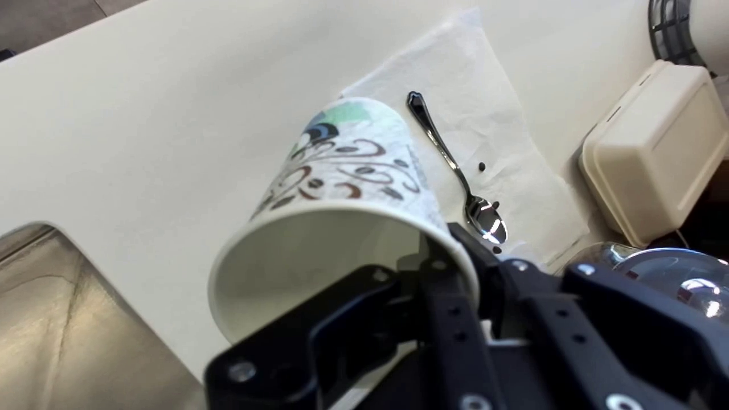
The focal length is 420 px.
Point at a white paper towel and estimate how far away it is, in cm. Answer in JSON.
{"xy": [446, 67], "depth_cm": 40.2}
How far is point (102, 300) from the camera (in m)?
0.408
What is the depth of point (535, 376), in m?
0.087
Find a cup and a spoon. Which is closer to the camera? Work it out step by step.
Cup: pixel (371, 203), depth ≈ 11.5 cm
Spoon: pixel (484, 220), depth ≈ 40.6 cm
Depths: 11.5 < 40.6
Closer to the camera: cup
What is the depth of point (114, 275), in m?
0.270
